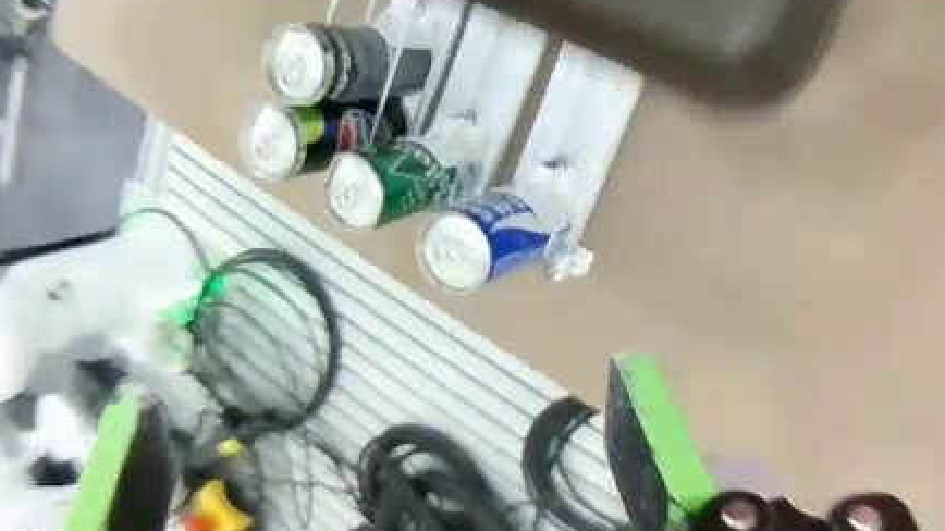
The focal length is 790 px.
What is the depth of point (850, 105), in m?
0.477
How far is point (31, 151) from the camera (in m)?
2.541
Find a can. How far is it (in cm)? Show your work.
Pixel: (312, 62)
Edge pixels: (347, 29), (347, 103)
Apparent size = 103 - 29 = 74 px
True size ≈ 5.1 cm
Distance from the camera = focal length · true size / apparent size = 790 · 5.1 / 74 = 54.4 cm
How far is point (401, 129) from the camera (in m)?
0.637
